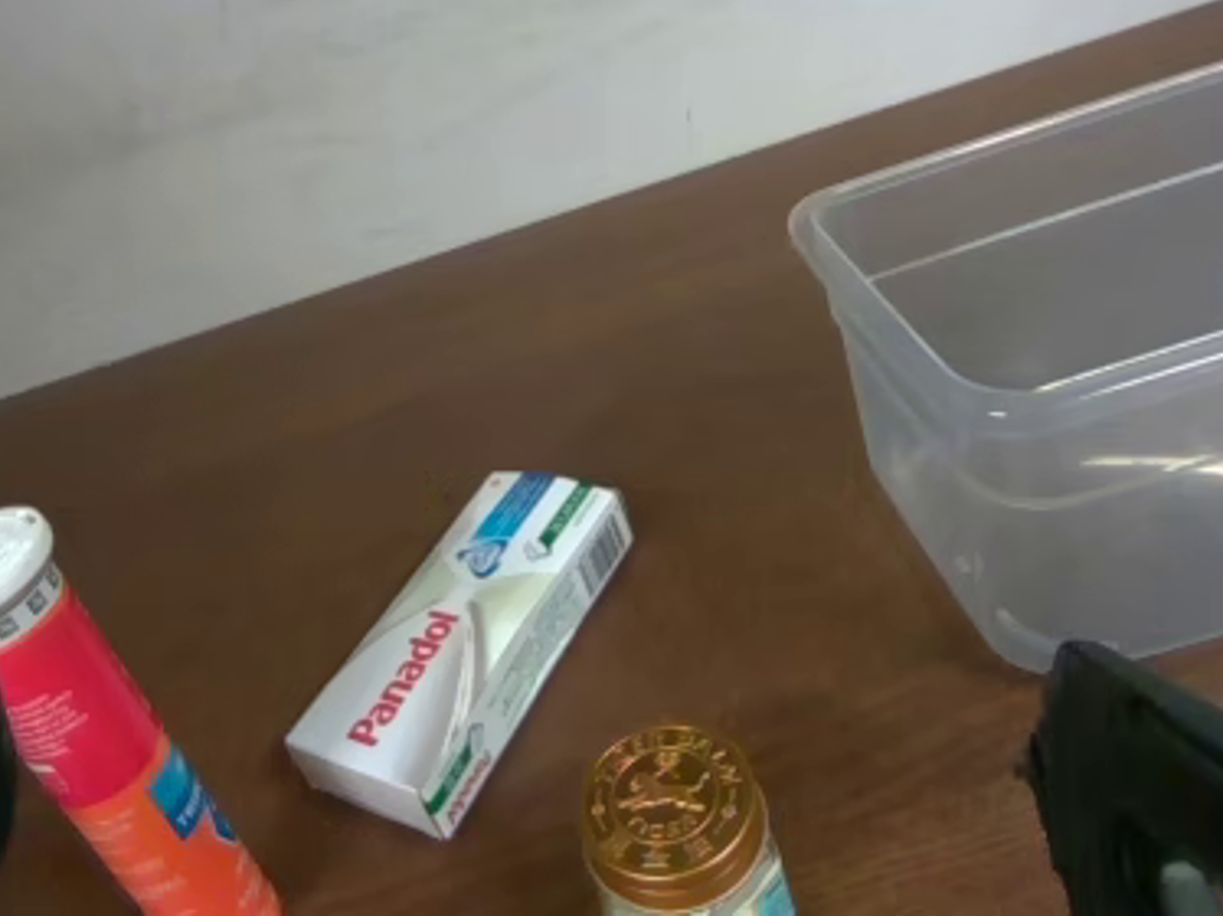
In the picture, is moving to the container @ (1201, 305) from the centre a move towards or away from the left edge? Away from.
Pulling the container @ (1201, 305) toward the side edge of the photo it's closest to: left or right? Right.
